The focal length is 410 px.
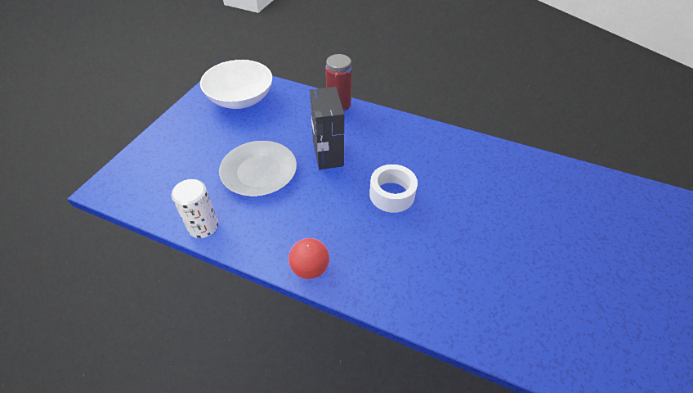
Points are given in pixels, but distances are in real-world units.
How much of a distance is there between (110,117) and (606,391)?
88.02 inches

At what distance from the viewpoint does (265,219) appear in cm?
92.0

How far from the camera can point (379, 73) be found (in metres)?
2.34

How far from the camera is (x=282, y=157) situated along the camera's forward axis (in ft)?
3.38

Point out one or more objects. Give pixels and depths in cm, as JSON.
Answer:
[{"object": "box", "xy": [328, 127], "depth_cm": 92.1}, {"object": "bowl", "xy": [236, 83], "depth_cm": 122.9}, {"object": "plate", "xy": [257, 168], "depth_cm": 101.5}, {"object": "can", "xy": [195, 208], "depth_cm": 80.8}]

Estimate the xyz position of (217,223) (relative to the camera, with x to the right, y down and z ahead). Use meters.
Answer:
(-0.280, 0.058, 0.898)

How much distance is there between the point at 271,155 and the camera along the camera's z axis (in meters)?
1.04

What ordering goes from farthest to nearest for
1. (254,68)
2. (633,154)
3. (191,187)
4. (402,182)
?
(633,154)
(254,68)
(402,182)
(191,187)

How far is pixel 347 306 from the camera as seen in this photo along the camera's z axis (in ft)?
2.59

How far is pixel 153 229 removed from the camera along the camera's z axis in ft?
2.94

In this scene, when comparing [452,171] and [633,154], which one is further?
[633,154]

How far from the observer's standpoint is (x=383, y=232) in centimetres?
90.2

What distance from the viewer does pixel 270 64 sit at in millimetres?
2382

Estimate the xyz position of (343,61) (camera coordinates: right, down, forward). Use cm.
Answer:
(-0.7, -34.8, 106.8)

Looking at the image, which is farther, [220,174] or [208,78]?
[208,78]

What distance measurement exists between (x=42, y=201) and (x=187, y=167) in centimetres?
111.3

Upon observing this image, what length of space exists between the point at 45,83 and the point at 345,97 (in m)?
2.00

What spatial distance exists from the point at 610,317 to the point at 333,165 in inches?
25.84
